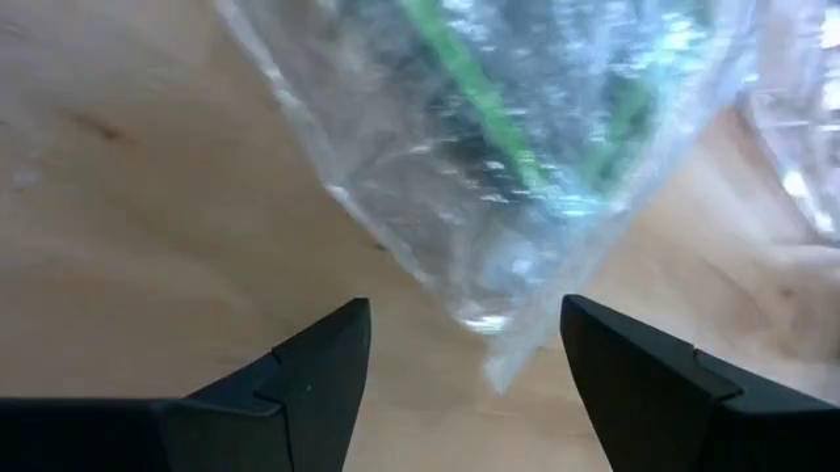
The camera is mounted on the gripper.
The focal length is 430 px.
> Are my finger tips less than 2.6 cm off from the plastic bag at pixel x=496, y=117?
nope
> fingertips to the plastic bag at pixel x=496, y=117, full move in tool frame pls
right: 1.2 cm, up: 4.6 cm and forward: 3.5 cm
